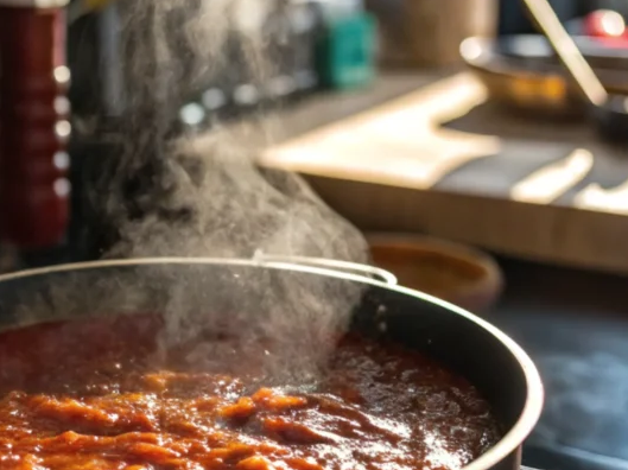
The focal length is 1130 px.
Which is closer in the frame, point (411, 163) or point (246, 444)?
point (246, 444)

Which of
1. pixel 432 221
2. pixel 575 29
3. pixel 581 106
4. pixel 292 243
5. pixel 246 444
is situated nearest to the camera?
pixel 246 444

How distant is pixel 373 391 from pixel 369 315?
75mm

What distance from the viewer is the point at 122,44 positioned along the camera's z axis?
1581mm

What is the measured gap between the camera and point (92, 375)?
812 mm

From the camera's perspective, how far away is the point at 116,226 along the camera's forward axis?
1.20m

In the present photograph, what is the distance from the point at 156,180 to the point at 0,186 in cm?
18

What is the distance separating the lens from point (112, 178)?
4.36ft

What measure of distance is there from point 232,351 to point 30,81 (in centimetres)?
52

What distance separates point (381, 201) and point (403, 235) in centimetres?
6

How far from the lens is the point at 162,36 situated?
1.68m

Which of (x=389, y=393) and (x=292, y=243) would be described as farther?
(x=292, y=243)

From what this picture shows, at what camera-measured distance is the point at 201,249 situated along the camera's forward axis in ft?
3.67

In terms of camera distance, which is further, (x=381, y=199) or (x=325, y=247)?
(x=381, y=199)

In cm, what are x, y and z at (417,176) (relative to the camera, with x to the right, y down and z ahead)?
(15, -8, 162)

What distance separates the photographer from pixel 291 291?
2.71ft

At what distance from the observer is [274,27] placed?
208cm

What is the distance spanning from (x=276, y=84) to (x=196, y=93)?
0.94 feet

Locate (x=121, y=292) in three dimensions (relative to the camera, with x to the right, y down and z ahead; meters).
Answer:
(-0.14, 0.04, 0.84)

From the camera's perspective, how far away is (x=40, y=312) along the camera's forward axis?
33.5 inches

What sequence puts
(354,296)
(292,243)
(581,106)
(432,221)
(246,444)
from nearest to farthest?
(246,444) → (354,296) → (292,243) → (432,221) → (581,106)

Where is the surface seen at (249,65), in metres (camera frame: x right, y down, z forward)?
(-0.12, -0.31, 2.05)

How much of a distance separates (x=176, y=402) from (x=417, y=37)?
206 centimetres
